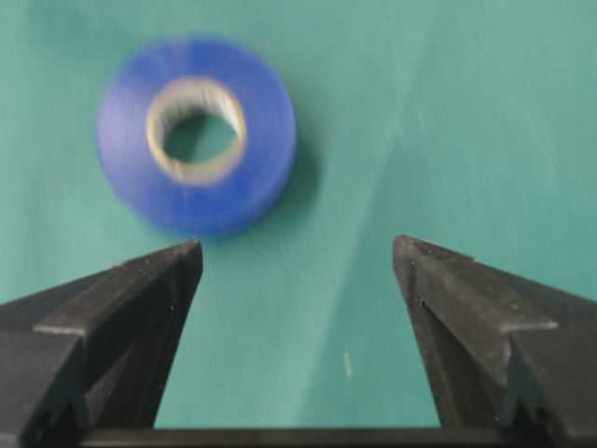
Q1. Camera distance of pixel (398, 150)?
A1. 24.8 cm.

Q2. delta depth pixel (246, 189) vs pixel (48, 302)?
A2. 12.2 cm.

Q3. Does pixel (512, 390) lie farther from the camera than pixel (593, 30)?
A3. Nope.

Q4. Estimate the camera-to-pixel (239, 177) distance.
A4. 22.5 cm.

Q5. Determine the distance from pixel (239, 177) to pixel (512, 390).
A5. 15.4 cm.

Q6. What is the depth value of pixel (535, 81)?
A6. 25.6 cm.

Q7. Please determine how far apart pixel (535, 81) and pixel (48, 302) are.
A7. 22.3 cm.

